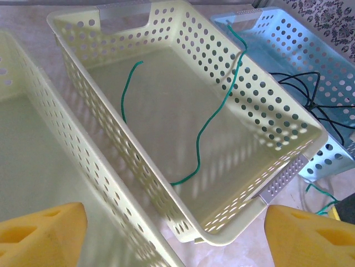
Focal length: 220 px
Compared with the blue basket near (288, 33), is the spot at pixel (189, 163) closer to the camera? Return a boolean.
True

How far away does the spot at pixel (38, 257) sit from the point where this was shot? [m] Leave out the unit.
0.06

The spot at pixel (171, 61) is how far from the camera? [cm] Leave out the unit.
37

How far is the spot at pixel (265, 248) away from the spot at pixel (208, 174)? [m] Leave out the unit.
0.11

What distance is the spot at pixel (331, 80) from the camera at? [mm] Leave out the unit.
408

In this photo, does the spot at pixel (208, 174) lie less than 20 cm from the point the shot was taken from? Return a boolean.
False

